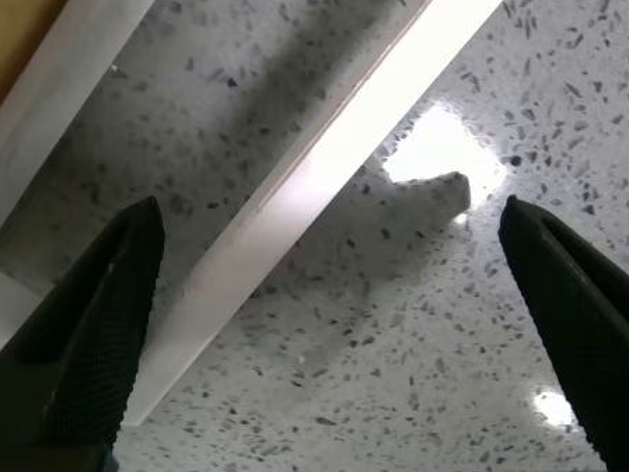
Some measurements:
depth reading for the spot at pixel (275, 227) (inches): 3.7
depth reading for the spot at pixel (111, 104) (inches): 4.7
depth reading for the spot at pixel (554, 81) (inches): 5.2
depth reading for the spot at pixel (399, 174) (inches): 5.3
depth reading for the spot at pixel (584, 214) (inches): 5.8
